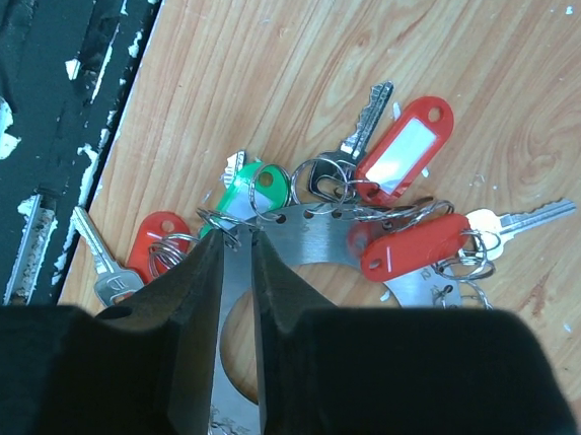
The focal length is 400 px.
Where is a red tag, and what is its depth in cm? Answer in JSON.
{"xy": [429, 242], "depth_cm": 15.8}
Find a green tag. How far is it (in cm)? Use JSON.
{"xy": [273, 186], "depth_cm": 16.0}
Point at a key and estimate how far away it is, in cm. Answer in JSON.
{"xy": [118, 282], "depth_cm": 17.5}
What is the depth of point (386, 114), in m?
0.157
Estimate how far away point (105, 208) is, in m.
0.169
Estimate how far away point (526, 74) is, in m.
0.153
